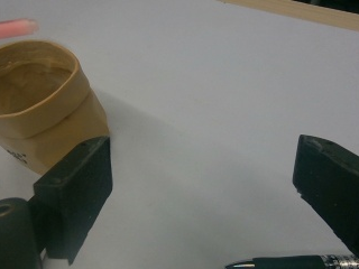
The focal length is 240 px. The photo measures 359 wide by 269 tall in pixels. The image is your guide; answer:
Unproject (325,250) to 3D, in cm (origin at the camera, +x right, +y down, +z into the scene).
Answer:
(8.7, 7.0, 14.6)

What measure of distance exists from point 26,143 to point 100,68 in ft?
0.498

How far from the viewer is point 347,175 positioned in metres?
0.072

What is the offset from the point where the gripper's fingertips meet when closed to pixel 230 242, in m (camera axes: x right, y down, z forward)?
(0.023, 0.062, 0.040)

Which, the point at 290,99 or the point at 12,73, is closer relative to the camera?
the point at 12,73

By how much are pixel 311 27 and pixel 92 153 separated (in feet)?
1.047

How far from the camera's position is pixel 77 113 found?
15.5 cm

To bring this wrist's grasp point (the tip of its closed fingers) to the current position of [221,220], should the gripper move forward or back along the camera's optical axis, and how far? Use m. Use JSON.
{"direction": "forward", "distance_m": 0.049}

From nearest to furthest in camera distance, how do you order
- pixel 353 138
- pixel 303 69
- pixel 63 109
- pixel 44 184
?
pixel 44 184 → pixel 63 109 → pixel 353 138 → pixel 303 69

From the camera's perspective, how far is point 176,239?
0.156 metres

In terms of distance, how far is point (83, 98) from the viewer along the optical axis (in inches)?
6.11

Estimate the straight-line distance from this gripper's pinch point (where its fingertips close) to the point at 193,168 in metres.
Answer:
0.077

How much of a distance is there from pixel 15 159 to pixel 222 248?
0.180 meters

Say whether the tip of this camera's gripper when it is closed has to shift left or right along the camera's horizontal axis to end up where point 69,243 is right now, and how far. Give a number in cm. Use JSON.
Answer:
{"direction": "left", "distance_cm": 3.9}

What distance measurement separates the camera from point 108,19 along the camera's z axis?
0.345 meters

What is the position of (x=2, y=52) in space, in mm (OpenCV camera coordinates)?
(-121, -56, 166)

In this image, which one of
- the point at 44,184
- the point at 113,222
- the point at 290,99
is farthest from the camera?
the point at 290,99

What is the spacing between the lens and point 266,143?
197 mm

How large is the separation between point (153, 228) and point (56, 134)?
0.086 meters

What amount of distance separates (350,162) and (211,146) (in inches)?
5.00

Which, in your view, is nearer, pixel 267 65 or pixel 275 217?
pixel 275 217

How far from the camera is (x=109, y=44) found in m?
0.305

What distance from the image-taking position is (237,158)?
0.190 metres

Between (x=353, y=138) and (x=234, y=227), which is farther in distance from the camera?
(x=353, y=138)

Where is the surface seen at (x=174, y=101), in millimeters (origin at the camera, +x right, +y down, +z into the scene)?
(-5, -32, 233)

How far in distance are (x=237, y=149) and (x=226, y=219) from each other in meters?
0.057

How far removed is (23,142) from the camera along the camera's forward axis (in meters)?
0.144
